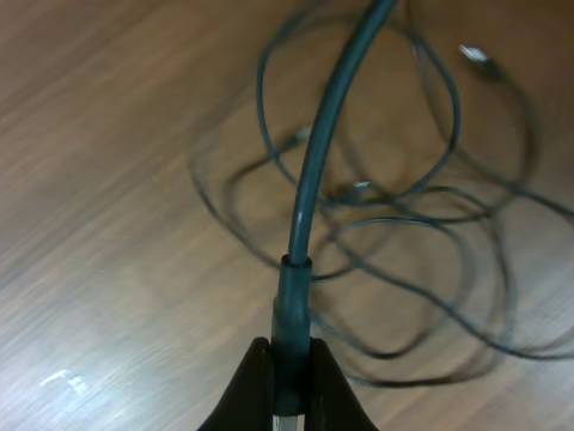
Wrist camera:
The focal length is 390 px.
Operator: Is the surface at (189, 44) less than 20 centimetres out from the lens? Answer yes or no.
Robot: No
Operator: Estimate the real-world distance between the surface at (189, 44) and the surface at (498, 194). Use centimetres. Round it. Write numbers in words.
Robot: Twenty-eight centimetres
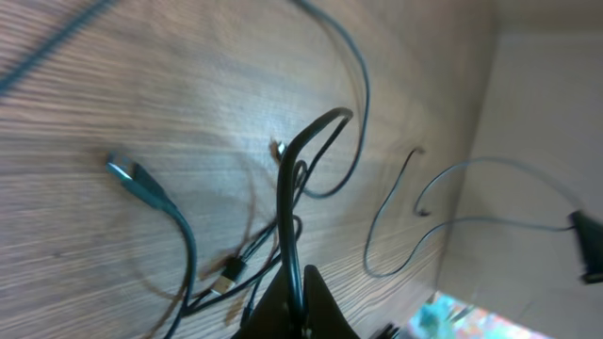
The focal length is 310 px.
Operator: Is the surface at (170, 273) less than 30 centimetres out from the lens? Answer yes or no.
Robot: Yes
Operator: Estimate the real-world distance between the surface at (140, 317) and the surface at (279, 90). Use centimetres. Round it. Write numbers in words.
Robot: Eighteen centimetres
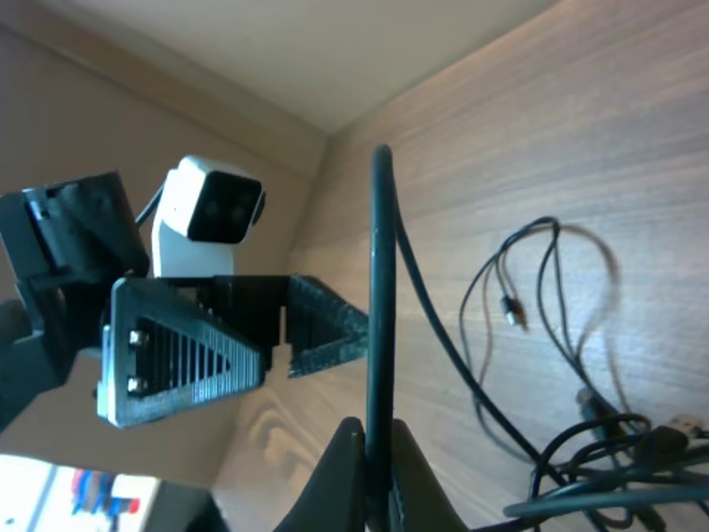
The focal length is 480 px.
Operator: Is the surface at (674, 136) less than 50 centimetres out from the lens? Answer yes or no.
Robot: Yes
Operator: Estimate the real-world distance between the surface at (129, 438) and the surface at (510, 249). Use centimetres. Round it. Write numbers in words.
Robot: Eighty centimetres
